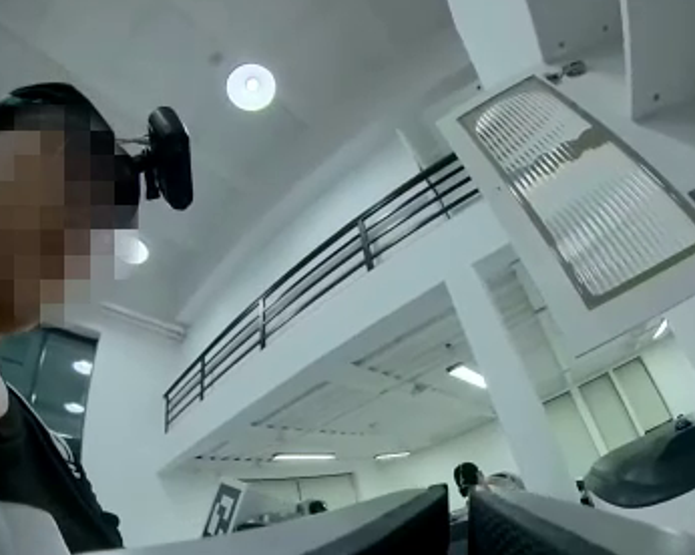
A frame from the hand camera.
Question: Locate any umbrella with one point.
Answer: No umbrella visible

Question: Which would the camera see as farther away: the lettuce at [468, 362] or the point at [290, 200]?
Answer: Not in this picture

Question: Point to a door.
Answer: [593, 210]

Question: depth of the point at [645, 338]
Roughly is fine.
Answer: 3.8 m

